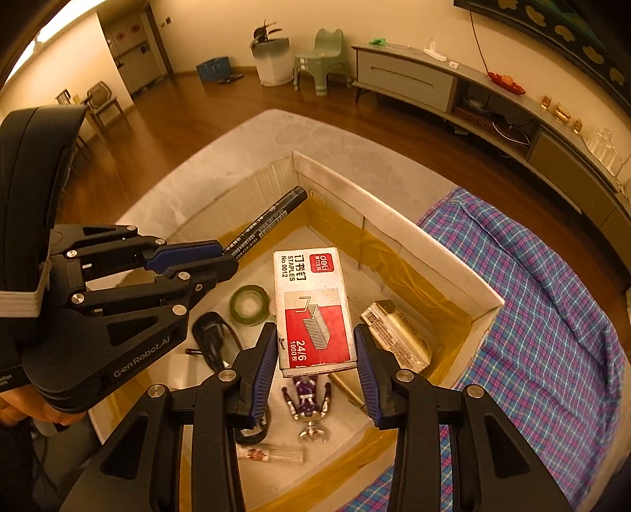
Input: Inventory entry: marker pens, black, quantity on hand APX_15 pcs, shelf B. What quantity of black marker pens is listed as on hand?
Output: The entry lists APX_15 pcs on hand.
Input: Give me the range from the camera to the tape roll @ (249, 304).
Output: 27.3 cm from the camera.
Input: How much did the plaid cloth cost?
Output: The photo can't tell me what the cloth cost.
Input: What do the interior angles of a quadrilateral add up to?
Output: 360 degrees
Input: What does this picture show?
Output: Black gripper jaws hold a small red and white box of staples above an open white box of assorted items, in a room with a wooden floor.
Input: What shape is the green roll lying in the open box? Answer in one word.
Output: Round
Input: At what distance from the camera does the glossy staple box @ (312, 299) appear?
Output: The depth is 12.4 cm.
